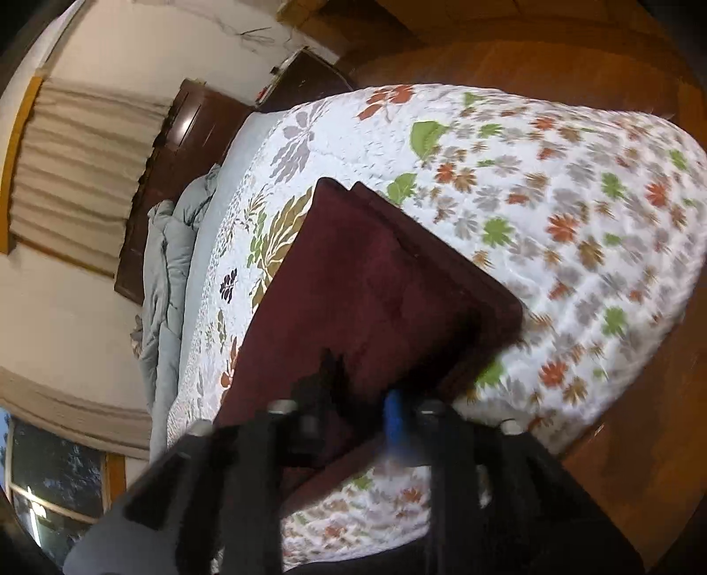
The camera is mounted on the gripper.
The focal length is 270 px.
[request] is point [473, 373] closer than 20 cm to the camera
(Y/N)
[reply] Y
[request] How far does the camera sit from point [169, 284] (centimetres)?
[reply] about 113.4 cm
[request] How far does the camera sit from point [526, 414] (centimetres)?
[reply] about 7.9 cm
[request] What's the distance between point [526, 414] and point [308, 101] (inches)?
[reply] about 70.3 in
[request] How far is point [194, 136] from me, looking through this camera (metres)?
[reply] about 1.350 m
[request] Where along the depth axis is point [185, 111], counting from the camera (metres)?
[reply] about 1.239 m
